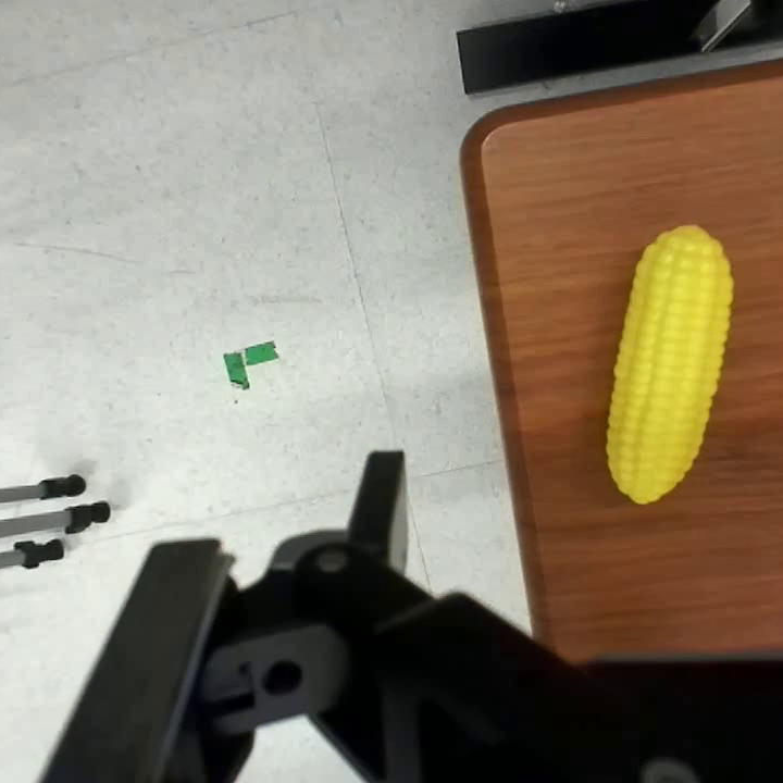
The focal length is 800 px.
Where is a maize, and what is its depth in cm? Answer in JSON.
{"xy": [683, 281], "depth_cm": 24.2}
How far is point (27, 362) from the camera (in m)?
1.082
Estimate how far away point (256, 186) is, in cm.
102.2
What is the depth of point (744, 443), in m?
0.284
